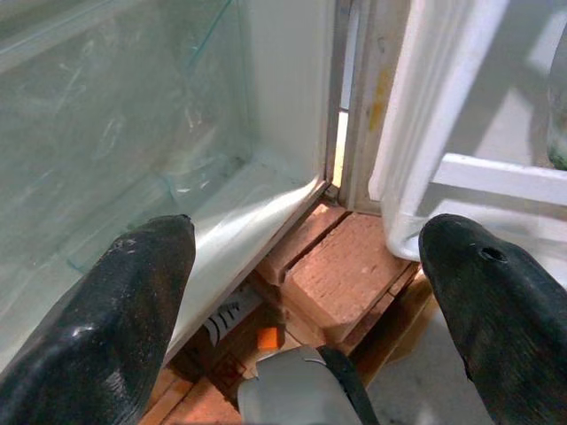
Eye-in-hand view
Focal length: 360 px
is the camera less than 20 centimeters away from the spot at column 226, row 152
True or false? false
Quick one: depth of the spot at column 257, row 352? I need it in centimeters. 52.5 centimeters or so.
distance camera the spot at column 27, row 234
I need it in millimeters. Looks like 261 millimeters.
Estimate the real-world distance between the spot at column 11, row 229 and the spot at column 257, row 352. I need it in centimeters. Just about 36.8 centimeters.
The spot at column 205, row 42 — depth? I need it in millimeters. That's 293 millimeters.
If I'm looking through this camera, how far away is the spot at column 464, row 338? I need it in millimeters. It's roughly 82 millimeters from the lens.
